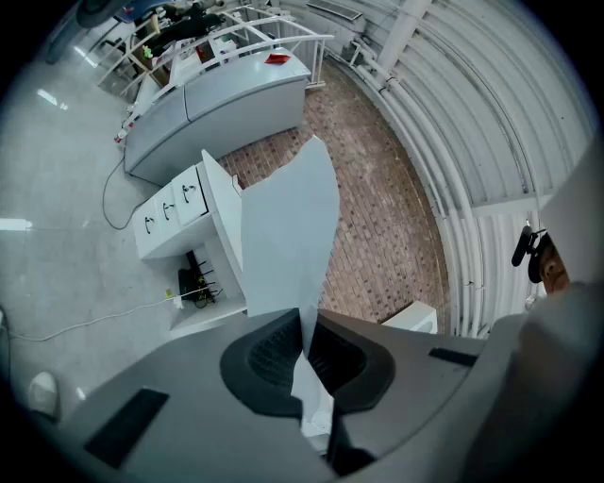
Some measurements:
Q: how far away is the point at [398, 278] from the point at [218, 274]
(a) 180.9 cm
(b) 322.8 cm
(c) 101.4 cm
(d) 575.8 cm
A: a
Q: Say whether the point at [172, 199] is located less than 27 cm from the camera that shot this.
(a) Yes
(b) No
A: b
Q: How far into the scene is the point at [218, 274], counting from the camera?
(a) 213.2 cm
(b) 61.5 cm
(c) 396.9 cm
(d) 114.5 cm
A: d
